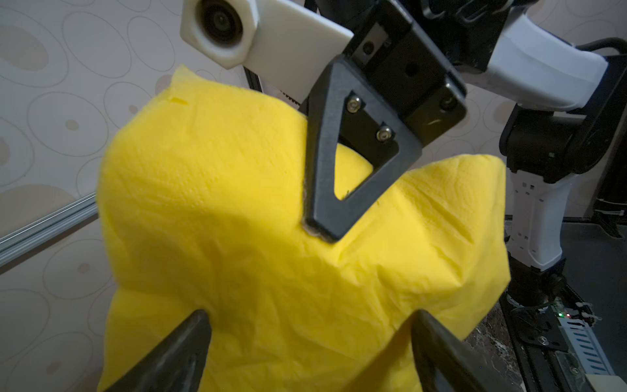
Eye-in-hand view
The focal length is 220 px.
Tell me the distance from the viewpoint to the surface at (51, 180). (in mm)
Looks like 376 mm.
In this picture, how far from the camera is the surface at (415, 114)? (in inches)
I'd say 4.5 in.
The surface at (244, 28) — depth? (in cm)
Around 11.1 cm.
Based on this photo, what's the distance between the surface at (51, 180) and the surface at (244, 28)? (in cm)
49.3 cm
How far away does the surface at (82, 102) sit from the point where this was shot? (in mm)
408 mm, roughly.
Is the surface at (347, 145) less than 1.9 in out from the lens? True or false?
False.
